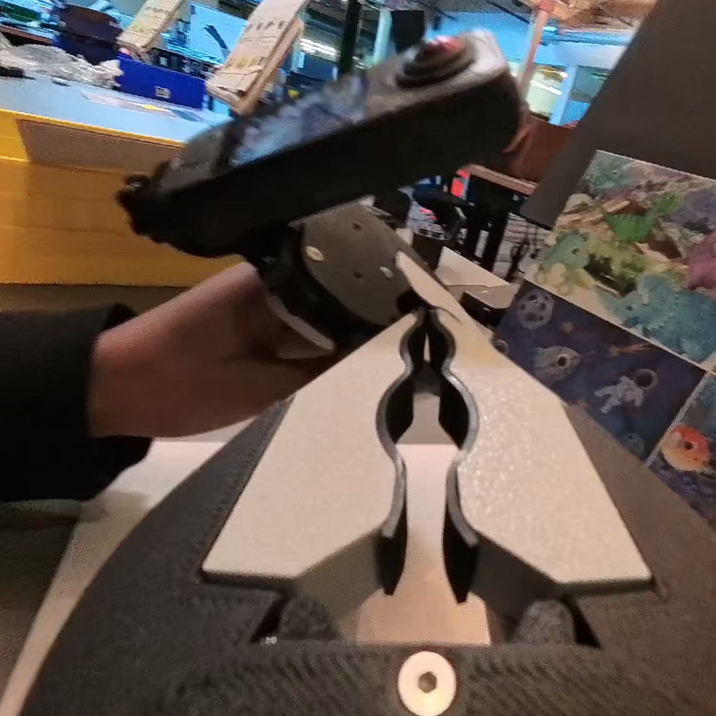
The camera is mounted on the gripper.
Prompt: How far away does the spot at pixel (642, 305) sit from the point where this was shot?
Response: That's 296 mm.

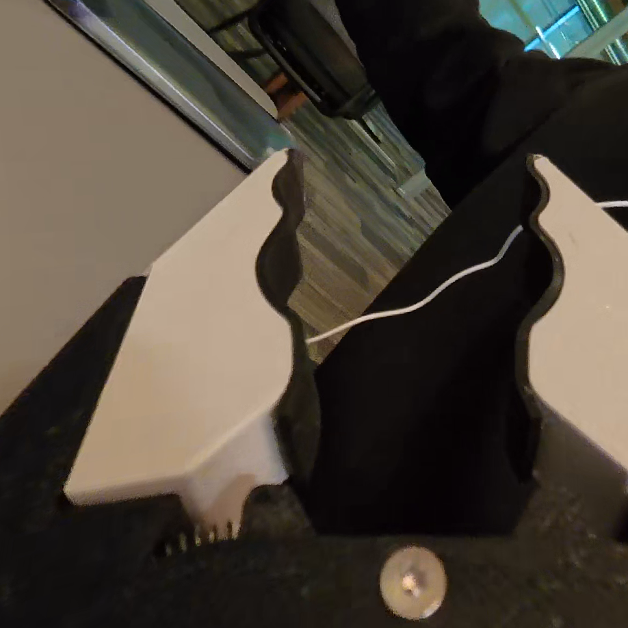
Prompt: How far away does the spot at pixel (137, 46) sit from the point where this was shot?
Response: That's 370 mm.

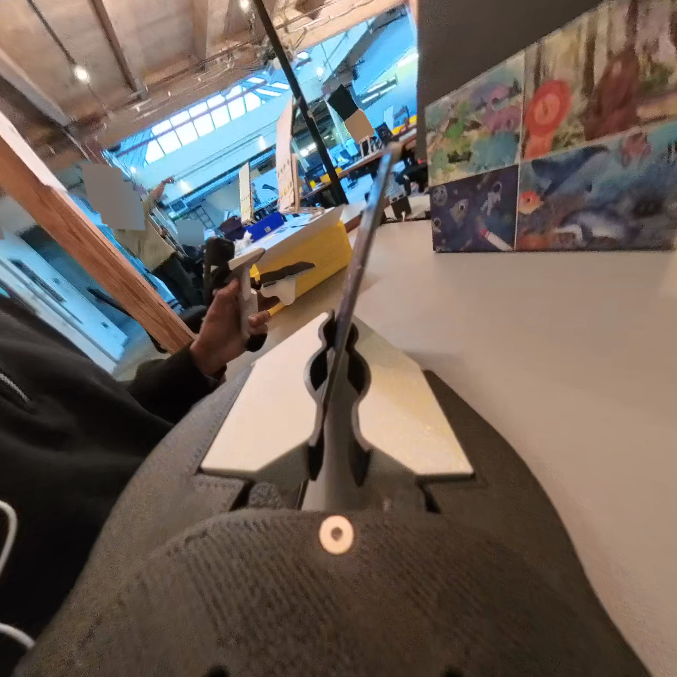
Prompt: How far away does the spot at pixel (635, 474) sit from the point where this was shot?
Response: That's 162 mm.

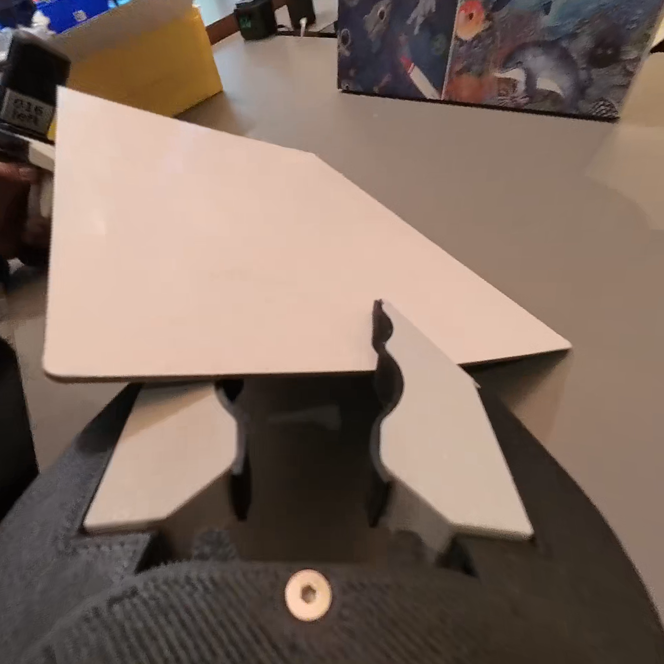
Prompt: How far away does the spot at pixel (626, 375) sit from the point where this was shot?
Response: That's 180 mm.

